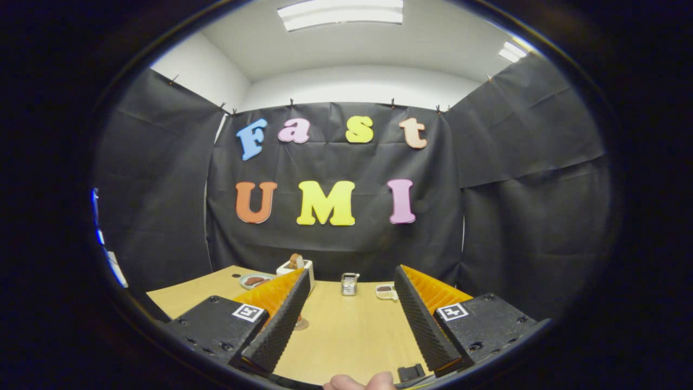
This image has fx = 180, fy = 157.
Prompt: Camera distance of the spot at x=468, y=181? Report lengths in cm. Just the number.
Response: 101.0

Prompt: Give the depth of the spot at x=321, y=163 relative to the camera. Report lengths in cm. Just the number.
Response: 117.4

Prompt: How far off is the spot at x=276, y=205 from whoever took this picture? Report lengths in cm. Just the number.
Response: 109.2

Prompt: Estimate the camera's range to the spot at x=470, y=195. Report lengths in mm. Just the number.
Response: 999

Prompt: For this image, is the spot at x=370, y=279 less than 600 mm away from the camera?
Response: no

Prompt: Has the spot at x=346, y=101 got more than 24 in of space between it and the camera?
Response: yes

